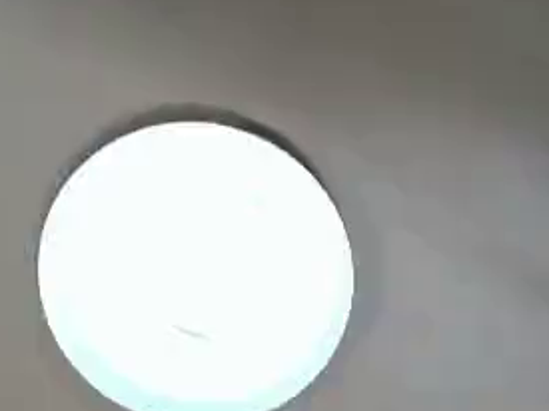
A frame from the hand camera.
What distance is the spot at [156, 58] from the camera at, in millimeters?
It's about 446 mm away.
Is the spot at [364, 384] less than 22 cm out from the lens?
no
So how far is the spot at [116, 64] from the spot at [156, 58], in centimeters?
roughly 2.4 cm
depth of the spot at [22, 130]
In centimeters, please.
That's 45.8 cm.
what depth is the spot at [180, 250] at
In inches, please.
Somewhere near 18.2 in.
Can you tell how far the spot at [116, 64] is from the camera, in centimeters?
It's about 44.8 cm away.
